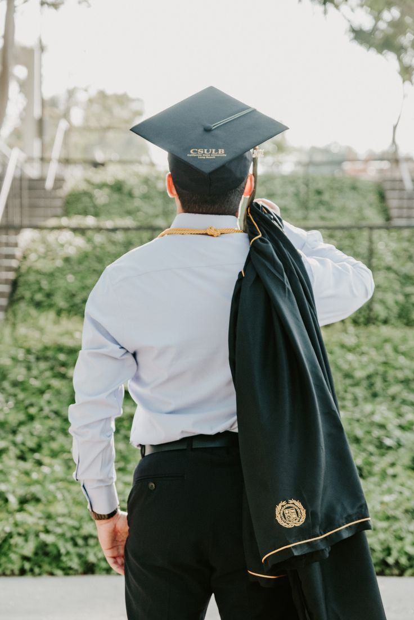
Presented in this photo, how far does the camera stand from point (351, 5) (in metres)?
7.32

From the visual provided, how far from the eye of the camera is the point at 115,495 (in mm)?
2037

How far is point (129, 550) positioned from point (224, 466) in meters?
0.37

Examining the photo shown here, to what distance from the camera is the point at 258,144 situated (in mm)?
1762

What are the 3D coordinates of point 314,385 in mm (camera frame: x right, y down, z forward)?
(266, 187, 1690)

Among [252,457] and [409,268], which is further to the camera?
[409,268]

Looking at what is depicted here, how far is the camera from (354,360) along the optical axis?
275 inches

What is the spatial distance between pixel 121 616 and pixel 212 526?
2.08 meters

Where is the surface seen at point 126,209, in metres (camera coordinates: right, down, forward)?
(-1.46, -1.84, 12.47)

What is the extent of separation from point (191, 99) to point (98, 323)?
0.67m

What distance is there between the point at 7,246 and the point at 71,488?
6.00 m

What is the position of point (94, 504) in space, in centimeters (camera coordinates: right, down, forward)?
(-33, 57, 199)

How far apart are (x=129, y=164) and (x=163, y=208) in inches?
162

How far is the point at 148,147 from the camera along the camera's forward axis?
153ft

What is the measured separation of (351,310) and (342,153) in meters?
36.2

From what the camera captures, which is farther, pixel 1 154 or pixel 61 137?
pixel 61 137

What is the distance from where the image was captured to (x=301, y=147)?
34812mm

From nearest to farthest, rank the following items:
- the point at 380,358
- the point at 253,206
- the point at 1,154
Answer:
the point at 253,206, the point at 380,358, the point at 1,154

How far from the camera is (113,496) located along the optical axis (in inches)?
79.4

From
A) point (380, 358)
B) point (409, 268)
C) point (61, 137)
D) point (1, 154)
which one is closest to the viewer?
point (380, 358)

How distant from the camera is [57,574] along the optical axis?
4051 millimetres

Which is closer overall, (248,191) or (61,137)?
(248,191)

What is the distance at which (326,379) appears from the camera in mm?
1771
